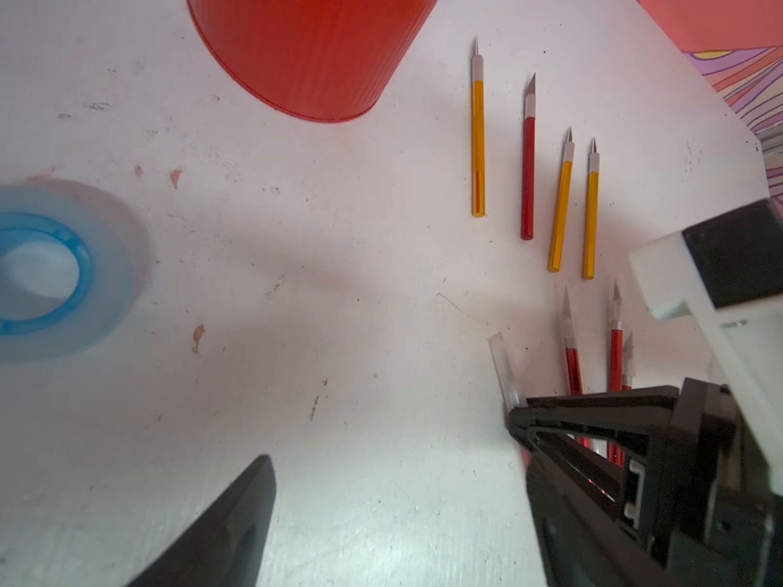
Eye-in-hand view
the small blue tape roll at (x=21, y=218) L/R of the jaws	Left.
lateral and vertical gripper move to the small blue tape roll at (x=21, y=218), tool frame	11.6 centimeters left, 6.1 centimeters up.
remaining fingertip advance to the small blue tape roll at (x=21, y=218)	3.6 centimeters.
